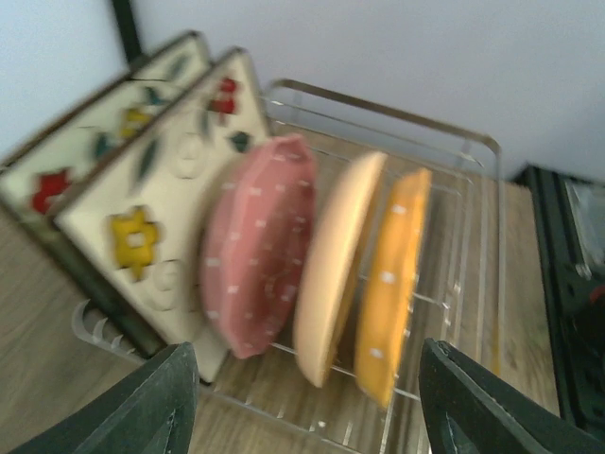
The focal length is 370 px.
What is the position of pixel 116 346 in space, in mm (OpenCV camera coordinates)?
(-185, 113, 358)

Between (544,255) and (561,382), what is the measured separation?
17.2cm

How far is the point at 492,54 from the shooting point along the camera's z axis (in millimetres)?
519

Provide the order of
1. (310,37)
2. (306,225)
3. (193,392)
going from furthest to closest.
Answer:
1. (310,37)
2. (306,225)
3. (193,392)

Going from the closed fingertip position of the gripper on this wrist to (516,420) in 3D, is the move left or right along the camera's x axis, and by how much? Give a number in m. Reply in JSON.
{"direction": "right", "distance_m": 0.032}

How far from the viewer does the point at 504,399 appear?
0.206 feet

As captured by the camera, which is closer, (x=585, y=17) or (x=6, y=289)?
(x=6, y=289)

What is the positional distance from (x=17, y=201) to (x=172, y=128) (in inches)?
4.15

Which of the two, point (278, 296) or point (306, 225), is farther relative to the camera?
point (306, 225)

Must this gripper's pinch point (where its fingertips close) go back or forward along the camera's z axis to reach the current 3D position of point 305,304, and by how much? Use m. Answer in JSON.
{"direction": "forward", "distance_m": 0.133}

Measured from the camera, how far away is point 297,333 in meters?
0.240

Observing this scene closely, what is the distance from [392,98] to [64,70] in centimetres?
52.2

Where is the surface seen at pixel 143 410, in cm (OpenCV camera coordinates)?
(-3.1, 3.4, 6.9)

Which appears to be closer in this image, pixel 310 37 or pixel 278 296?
pixel 278 296

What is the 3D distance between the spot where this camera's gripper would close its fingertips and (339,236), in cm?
13.5

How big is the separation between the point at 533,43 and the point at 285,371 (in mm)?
527

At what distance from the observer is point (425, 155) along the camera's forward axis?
2.014ft

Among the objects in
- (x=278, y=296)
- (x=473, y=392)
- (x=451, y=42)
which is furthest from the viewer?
(x=451, y=42)

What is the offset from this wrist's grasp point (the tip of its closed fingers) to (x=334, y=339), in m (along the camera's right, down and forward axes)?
(0.018, 0.040, 0.159)

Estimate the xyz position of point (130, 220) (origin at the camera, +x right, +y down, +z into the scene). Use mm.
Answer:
(-114, -6, 239)

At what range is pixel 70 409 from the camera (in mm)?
325

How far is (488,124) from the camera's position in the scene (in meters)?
0.590

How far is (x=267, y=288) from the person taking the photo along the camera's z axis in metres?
0.345

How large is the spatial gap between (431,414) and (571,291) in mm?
468

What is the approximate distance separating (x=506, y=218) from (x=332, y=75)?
13.81 inches

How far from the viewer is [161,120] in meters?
0.251

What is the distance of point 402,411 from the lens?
34.9 cm
